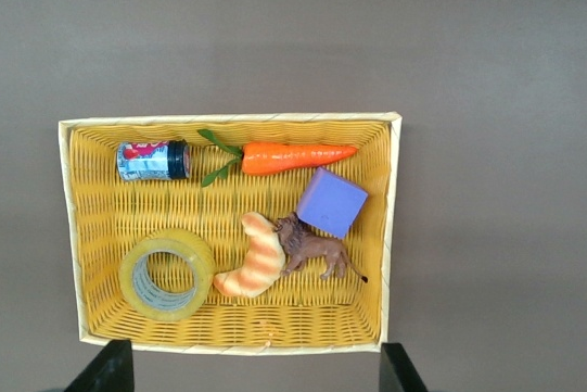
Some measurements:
### Which side of the frame, left or right, would you cut away to lose the purple block at pixel (330,205) while keeping the tape at pixel (161,305)?
right

### Is the tape at pixel (161,305) neither right of the centre nor in the exact middle of the photo?
yes

